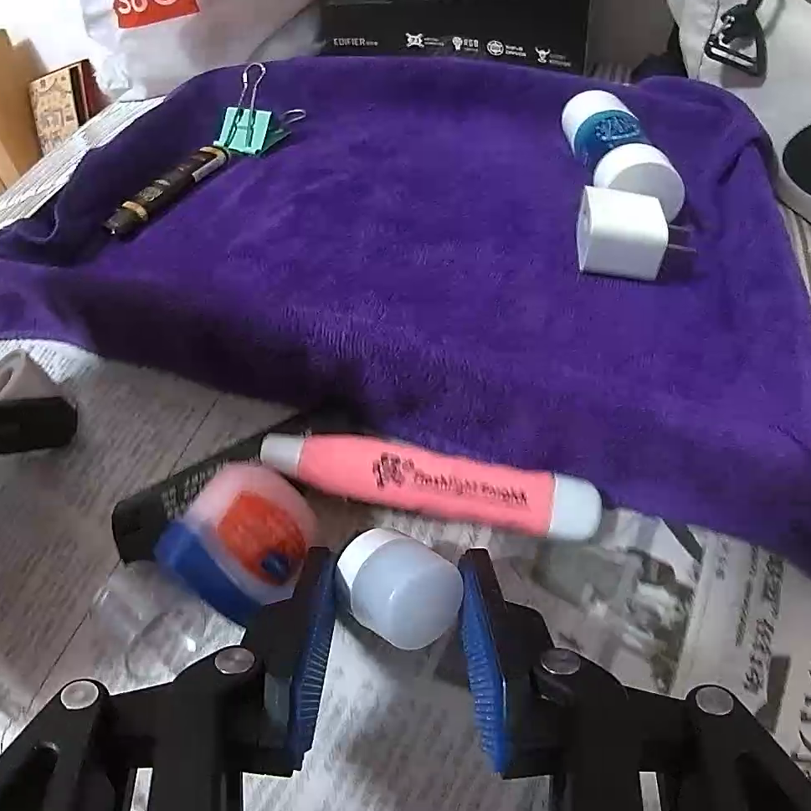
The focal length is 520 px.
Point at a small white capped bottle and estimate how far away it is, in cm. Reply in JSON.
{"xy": [400, 587], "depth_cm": 10.1}
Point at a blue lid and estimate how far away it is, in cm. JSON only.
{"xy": [209, 572], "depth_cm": 10.8}
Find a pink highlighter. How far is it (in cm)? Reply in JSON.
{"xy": [429, 486], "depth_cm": 12.4}
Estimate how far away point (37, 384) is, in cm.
14.9
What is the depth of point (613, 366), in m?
0.152
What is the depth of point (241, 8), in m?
0.281
